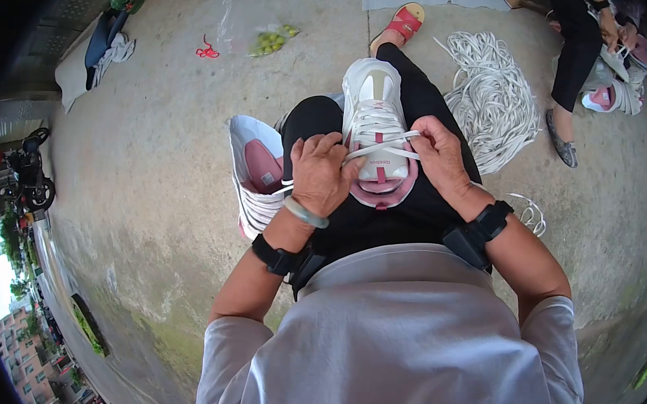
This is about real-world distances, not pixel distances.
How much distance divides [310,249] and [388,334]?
0.172m

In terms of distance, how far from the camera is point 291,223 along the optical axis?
292 mm

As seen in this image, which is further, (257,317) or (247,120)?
(247,120)

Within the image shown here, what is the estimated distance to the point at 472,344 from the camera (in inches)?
5.61

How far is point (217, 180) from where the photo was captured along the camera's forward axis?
90.1 cm

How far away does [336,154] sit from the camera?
304 mm

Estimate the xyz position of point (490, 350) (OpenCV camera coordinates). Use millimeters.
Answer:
(136, 120, 133)

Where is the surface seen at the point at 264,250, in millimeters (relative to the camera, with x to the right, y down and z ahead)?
(-75, 60, 295)

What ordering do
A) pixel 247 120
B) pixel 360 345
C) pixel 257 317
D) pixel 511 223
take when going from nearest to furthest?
1. pixel 360 345
2. pixel 511 223
3. pixel 257 317
4. pixel 247 120

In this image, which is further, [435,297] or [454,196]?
[454,196]

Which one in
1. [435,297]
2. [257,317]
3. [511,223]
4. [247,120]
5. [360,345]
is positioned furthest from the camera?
[247,120]

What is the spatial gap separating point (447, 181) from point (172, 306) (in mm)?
1526

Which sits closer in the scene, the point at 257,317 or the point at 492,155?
the point at 257,317

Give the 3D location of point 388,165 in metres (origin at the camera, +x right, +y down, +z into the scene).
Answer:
(0.095, -0.054, 0.340)

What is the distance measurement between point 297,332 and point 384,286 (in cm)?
10.1

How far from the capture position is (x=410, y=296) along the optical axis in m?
0.205

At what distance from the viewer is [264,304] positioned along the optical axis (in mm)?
298

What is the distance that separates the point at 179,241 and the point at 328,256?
39.10 inches

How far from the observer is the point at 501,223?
9.08 inches

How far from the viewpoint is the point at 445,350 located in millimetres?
150

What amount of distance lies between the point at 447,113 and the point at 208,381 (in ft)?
1.768

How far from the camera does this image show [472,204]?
253mm

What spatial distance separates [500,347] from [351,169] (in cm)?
26.9
